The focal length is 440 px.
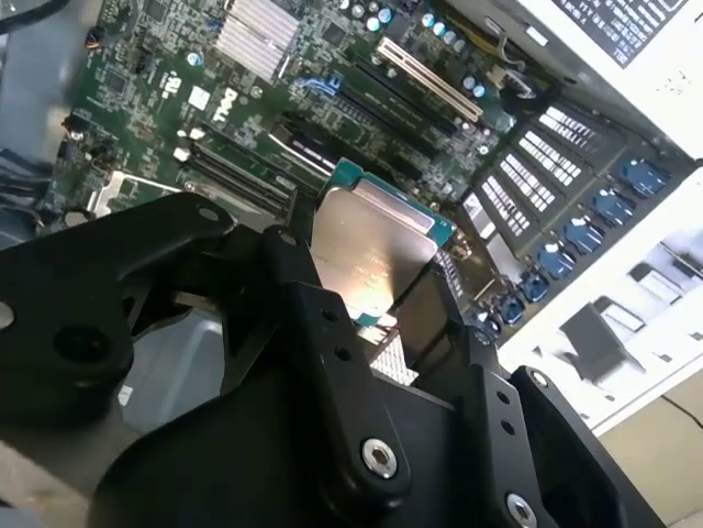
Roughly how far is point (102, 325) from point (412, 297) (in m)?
0.11

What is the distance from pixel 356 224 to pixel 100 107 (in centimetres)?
27.3

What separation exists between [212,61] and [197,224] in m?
0.24

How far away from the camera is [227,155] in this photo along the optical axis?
0.34 m

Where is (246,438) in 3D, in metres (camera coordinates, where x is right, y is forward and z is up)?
(-0.016, 0.065, -0.026)

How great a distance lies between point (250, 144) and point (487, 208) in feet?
0.60

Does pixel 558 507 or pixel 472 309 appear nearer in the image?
pixel 558 507

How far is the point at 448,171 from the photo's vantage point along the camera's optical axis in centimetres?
34.5

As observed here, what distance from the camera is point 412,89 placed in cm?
30.9

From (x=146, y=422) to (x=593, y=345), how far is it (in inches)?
13.28

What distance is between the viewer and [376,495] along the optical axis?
2.24 inches

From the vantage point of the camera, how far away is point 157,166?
13.38 inches

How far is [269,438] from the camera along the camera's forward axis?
67mm

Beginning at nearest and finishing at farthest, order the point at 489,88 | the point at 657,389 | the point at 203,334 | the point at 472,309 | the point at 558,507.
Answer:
the point at 558,507 < the point at 472,309 < the point at 489,88 < the point at 203,334 < the point at 657,389

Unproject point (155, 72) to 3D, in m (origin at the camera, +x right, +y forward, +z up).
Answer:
(-0.138, 0.304, 0.135)

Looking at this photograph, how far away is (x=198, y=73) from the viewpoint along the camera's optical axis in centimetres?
30.4

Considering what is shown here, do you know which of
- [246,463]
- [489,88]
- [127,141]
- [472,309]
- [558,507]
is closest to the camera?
[246,463]

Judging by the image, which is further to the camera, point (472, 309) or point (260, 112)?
point (260, 112)

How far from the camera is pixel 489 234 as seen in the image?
0.983ft

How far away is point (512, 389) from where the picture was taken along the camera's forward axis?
0.10 m

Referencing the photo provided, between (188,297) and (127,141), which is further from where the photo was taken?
(127,141)

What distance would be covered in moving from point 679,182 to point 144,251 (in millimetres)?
220

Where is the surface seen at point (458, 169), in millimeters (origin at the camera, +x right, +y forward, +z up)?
(86, 344, 74)
